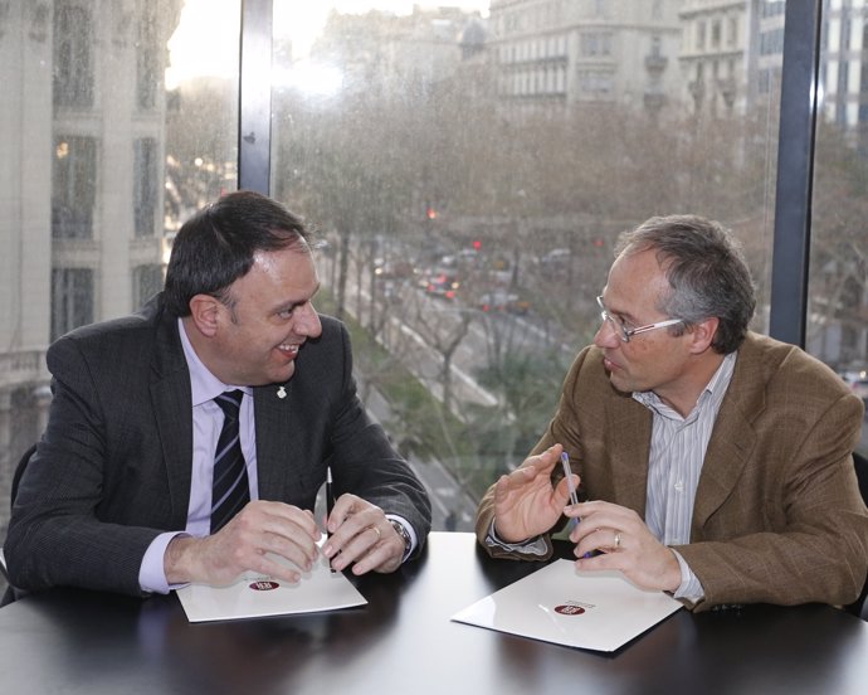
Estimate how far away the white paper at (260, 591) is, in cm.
208.0
